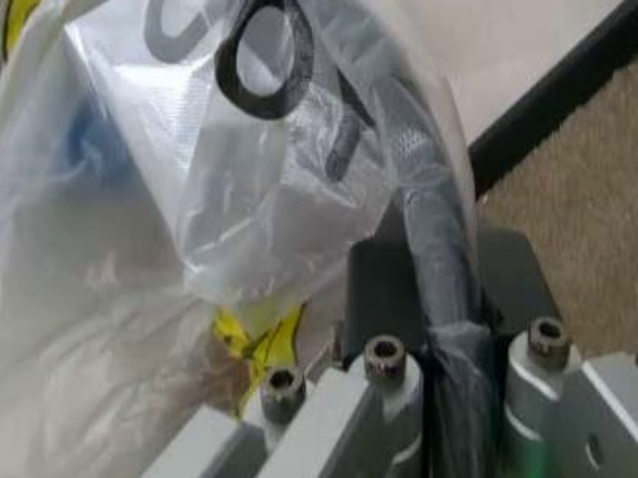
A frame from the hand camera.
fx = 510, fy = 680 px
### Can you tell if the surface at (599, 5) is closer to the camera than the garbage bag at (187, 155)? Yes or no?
No

